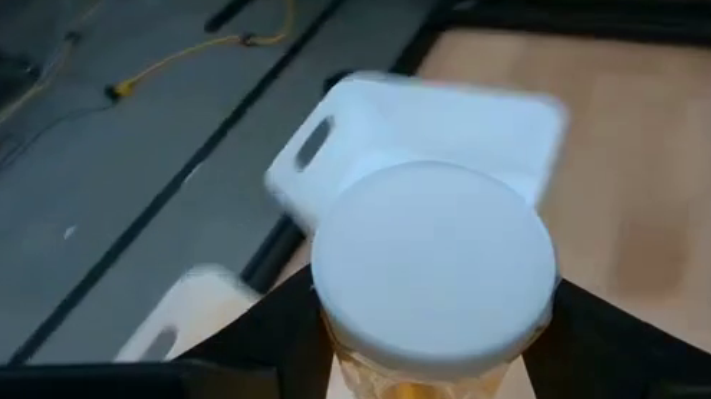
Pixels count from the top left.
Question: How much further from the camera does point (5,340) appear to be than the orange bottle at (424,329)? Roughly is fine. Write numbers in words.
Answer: one thousand four hundred ninety-eight millimetres

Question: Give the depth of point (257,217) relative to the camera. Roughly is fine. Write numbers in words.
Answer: one thousand six hundred twenty-eight millimetres

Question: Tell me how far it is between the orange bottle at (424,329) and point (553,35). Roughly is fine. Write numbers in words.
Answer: five hundred twenty-two millimetres

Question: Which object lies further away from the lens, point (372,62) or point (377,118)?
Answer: point (372,62)

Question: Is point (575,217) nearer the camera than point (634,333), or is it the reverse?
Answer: point (634,333)

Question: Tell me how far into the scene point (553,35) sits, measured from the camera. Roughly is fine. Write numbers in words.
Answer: five hundred six millimetres

